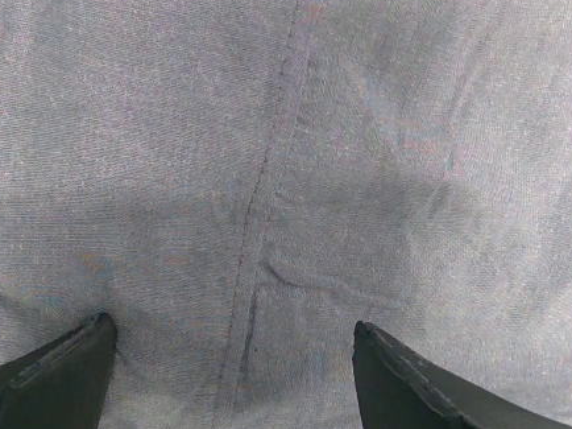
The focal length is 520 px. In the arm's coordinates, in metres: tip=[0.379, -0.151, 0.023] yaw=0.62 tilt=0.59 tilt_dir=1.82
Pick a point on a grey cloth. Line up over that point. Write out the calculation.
Grey cloth: pixel (251, 152)
Spot straight below the gripper: (223, 314)
Error right in the image ≈ 0.008 m
Error up in the image ≈ 0.049 m
Image right, in the arm's axes = (cos(yaw), sin(yaw)) = (cos(0.62), sin(0.62)) = (0.814, 0.581)
Image up, in the arm's axes = (-sin(yaw), cos(yaw)) = (-0.581, 0.814)
Move = error right * image right + error up * image up = 0.008 * (0.814, 0.581) + 0.049 * (-0.581, 0.814) = (-0.022, 0.045) m
New position = tip + move = (0.379, -0.151) + (-0.022, 0.045) = (0.357, -0.106) m
Distance to move = sqrt((-0.022)^2 + 0.045^2) = 0.050 m
Lined up before moving (within 0.02 m)? 0.050 >= 0.02, so no
